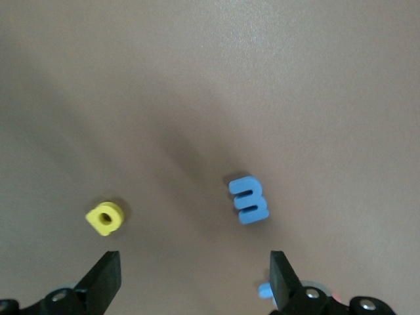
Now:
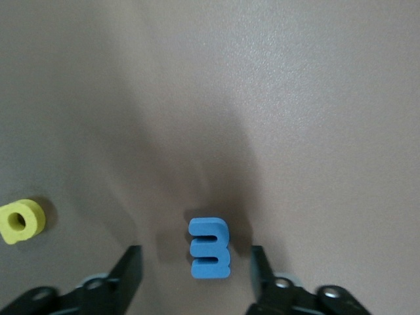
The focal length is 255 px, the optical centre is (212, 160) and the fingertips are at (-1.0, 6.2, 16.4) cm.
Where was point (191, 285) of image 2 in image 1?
[242, 230]
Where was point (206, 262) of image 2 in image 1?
[249, 210]
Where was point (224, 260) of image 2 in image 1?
[262, 205]
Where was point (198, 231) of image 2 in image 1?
[237, 190]
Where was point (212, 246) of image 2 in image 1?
[250, 198]
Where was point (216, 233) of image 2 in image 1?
[251, 187]
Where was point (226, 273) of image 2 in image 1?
[266, 214]
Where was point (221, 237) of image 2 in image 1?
[255, 189]
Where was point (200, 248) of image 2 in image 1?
[242, 202]
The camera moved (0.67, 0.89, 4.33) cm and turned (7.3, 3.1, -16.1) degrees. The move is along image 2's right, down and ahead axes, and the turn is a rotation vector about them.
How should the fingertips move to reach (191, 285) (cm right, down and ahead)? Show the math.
Same point in image 1: (242, 230)
Lens distortion: small
With the camera's turn undone = (242, 230) rotated by (-7.3, -3.1, 16.1) degrees = (203, 270)
Parallax in y = 270 - 285 = -15 px
Pixels from centre = 270 - 160 = 110 px
Depth = (focal length × move down - pixels from centre × move ahead) / parallax = (255 × 0.89 - 110 × 4.33) / (-15) = (226.95 - 476.3) / (-15) = -249.35 / (-15) = 16.6 cm
Right of the camera = (x - centre x) × depth / focal length = (191 - 212) × 16.6 / 255 = -1.4 cm
Down from the camera = (y - centre y) × depth / focal length = (285 - 160) × 16.6 / 255 = 8.1 cm
From the fingertips = (right, down, depth) - fingertips = (-1.4, 8.1, 16.6) - (-1.0, 6.2, 16.4) = (-0.4, 1.9, 0.2) cm
Between the fingers? no
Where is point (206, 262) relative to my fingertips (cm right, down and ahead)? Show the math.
Same point in image 1: (249, 210)
Lens distortion: small
With the camera's turn undone = (249, 210) rotated by (-7.3, -3.1, 16.1) degrees = (216, 251)
Parallax in y = 251 - 262 = -11 px
Pixels from centre = 251 - 160 = 91 px
Depth = (focal length × move down - pixels from centre × move ahead) / parallax = (255 × 0.89 - 91 × 4.33) / (-11) = (226.95 - 394.03) / (-11) = -167.08 / (-11) = 15.2 cm
Right of the camera = (x - centre x) × depth / focal length = (206 - 212) × 15.2 / 255 = -0.4 cm
Down from the camera = (y - centre y) × depth / focal length = (262 - 160) × 15.2 / 255 = 6.1 cm
From the fingertips = (right, down, depth) - fingertips = (-0.4, 6.1, 15.2) - (-1.0, 6.2, 16.4) = (0.6, -0.1, -1.2) cm
Between the fingers? yes
